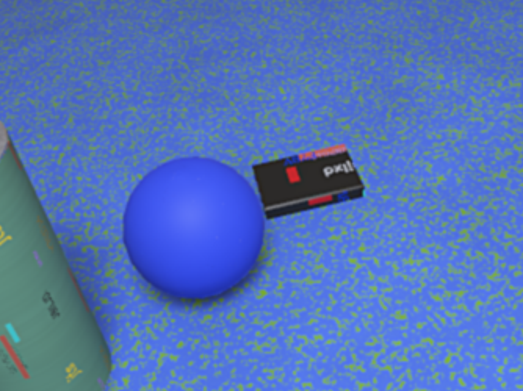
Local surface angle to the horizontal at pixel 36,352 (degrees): 90
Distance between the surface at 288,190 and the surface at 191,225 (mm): 94
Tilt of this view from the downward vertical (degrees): 49
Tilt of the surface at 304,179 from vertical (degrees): 90
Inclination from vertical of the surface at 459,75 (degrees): 90
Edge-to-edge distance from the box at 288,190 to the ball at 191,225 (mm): 19
